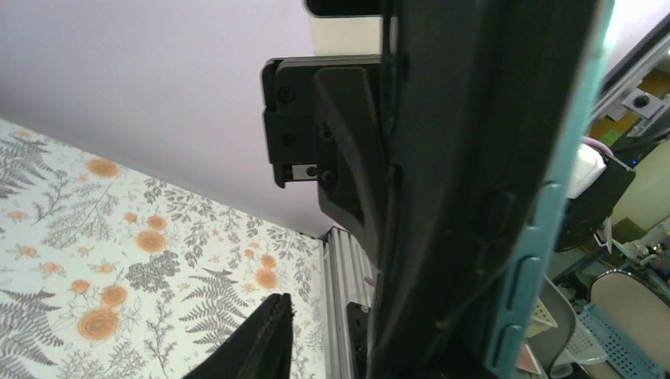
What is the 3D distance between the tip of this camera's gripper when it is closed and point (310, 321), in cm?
52.4

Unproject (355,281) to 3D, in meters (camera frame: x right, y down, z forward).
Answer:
(0.039, 0.195, 0.717)

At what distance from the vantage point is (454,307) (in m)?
0.061

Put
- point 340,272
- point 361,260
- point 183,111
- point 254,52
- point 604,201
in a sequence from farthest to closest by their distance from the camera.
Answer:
point 361,260, point 340,272, point 183,111, point 254,52, point 604,201

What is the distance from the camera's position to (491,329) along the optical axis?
61mm

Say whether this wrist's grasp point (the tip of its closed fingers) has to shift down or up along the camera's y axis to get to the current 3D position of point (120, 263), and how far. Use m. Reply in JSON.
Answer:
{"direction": "down", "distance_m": 0.071}

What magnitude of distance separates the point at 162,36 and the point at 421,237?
63.3cm

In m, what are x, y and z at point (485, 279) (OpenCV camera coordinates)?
(0.025, 0.015, 0.057)

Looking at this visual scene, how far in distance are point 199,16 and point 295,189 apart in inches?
14.48

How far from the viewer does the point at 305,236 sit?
0.748m

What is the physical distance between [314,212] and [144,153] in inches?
14.41

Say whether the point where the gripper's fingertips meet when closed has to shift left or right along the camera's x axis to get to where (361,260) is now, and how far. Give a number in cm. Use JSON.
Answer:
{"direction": "right", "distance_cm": 5.5}

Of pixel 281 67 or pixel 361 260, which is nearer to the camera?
pixel 281 67

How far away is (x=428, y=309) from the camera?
0.063 m

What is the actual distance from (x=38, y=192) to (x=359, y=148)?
1.898ft

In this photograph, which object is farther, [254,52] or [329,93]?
[254,52]

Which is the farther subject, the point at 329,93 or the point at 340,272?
the point at 340,272

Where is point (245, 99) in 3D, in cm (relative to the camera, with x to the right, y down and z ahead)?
(-16.8, -16.3, 62.8)

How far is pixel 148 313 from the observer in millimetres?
448

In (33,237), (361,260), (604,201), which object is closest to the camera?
(604,201)

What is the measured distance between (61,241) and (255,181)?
345 millimetres

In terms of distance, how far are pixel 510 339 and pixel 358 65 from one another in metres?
0.110

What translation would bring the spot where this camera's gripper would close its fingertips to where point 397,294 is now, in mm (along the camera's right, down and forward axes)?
(11, -12, -22)

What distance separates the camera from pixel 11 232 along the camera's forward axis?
43.1 centimetres

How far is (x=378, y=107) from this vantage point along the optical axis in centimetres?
12.3

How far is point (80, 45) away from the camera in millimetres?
551

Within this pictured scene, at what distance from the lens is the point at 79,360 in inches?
14.60
